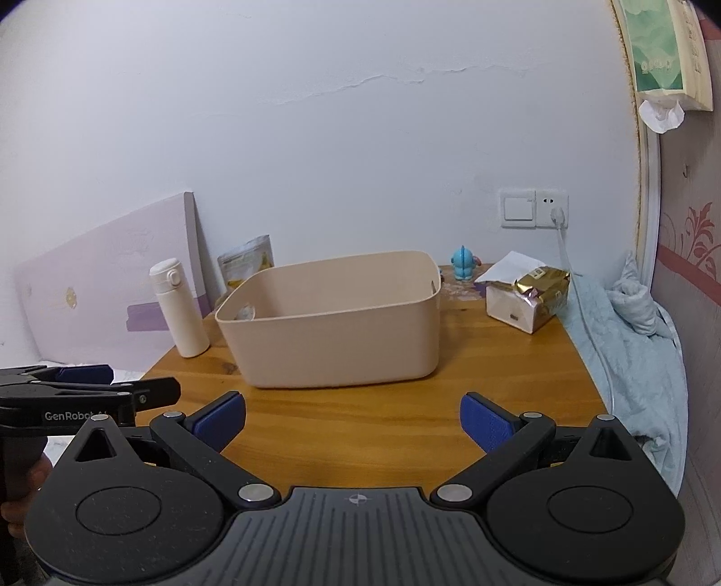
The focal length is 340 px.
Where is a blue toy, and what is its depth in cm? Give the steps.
Location: (464, 261)
Opposite edges: (463, 246), (463, 280)
Size in the image = 280 - 246 = 34 px
Actual size: about 7.2 cm
Distance = focal length * actual size / size in the image = 340 * 7.2 / 34 = 72.0 cm
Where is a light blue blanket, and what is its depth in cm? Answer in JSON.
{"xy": [622, 346], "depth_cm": 43.9}
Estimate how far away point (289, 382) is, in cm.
43.4
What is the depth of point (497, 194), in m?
0.679
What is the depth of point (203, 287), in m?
0.880
